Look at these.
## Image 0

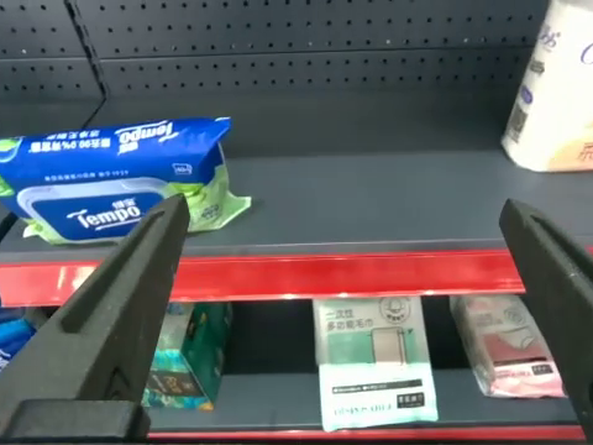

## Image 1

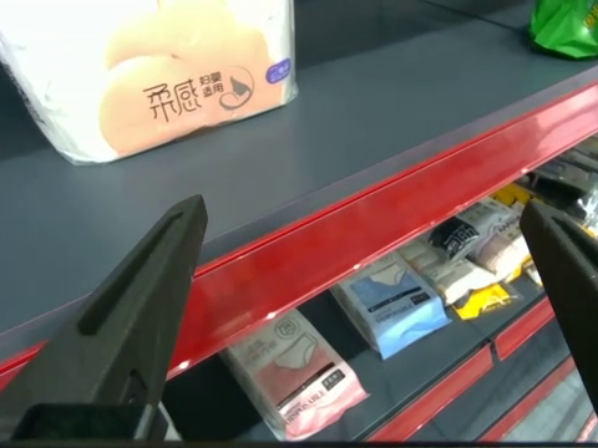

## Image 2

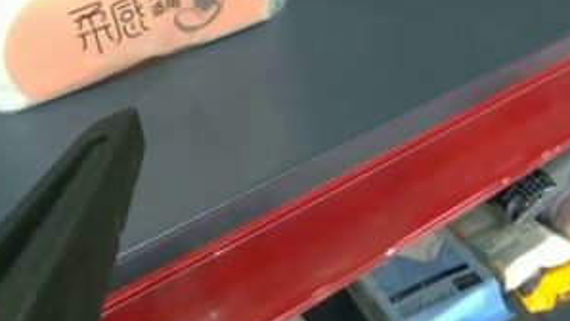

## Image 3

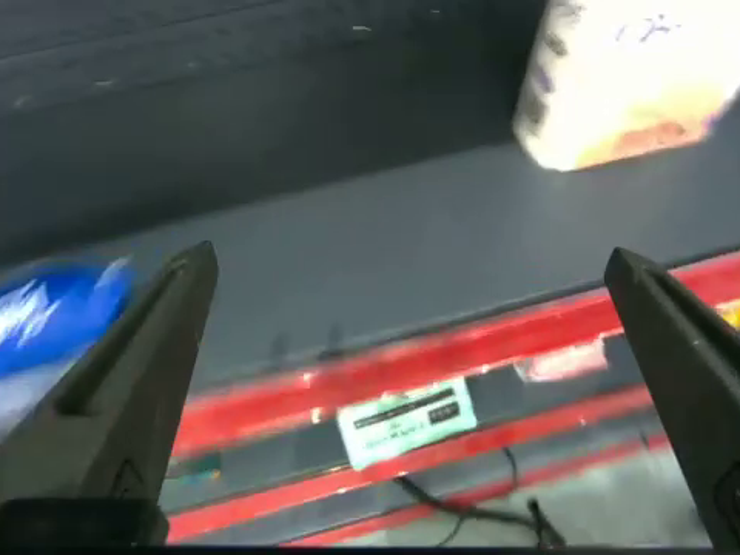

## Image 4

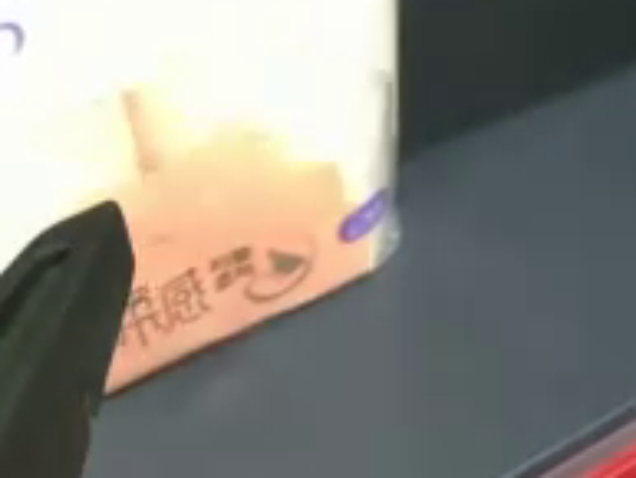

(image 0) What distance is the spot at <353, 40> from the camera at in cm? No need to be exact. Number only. 53
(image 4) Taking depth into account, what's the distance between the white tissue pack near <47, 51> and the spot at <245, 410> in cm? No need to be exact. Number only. 12
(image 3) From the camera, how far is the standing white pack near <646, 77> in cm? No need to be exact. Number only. 30
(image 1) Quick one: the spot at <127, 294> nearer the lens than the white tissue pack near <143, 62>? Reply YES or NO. YES
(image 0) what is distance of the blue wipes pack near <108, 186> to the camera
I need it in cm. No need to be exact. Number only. 32
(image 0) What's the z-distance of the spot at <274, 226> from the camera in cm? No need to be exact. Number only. 37
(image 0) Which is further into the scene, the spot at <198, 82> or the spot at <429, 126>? spot at <198, 82>
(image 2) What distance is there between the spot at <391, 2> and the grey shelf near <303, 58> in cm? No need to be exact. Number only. 6
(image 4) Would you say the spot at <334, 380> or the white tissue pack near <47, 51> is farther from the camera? spot at <334, 380>
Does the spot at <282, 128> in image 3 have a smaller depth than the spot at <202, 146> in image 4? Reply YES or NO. NO
